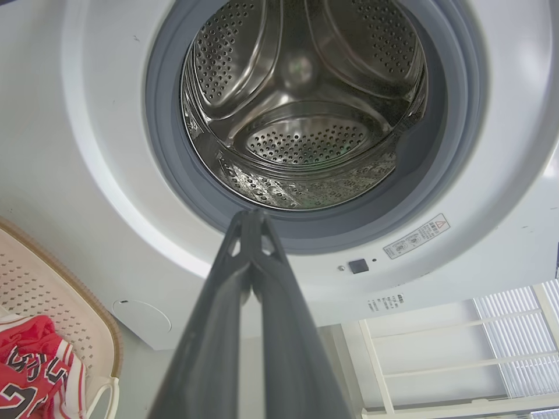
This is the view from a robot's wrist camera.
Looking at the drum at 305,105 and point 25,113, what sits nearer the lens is point 25,113.
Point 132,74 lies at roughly eleven inches from the camera.
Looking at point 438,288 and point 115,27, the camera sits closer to point 115,27.
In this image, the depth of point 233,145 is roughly twenty-nine inches.
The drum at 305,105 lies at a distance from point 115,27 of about eighteen inches.
